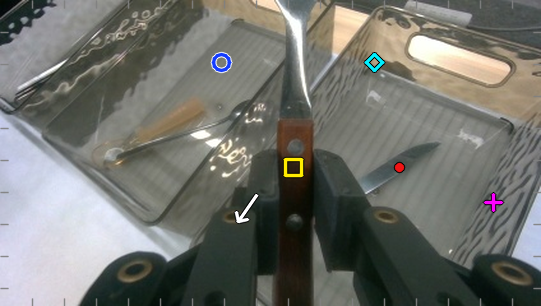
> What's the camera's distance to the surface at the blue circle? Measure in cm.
34.7 cm, roughly.
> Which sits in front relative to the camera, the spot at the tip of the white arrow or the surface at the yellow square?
Looks like the spot at the tip of the white arrow.
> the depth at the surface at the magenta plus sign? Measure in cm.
Approximately 20.6 cm.
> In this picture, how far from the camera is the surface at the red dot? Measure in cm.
The camera is 25.4 cm from the surface at the red dot.
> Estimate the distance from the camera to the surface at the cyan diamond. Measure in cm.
Somewhere near 30.4 cm.
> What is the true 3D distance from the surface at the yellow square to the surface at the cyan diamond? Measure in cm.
26.4 cm
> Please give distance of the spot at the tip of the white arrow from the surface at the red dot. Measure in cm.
I'd say 22.7 cm.
